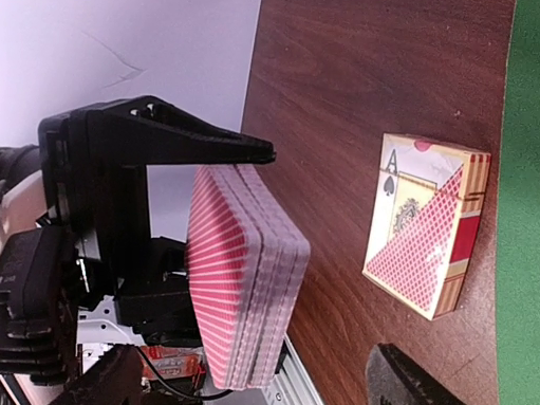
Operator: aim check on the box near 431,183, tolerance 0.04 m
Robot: No
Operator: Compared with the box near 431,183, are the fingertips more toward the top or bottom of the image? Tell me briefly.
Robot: The fingertips are nearer the bottom of the image than the box near 431,183.
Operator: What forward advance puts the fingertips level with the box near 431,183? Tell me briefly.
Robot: Looks like 0.090 m.
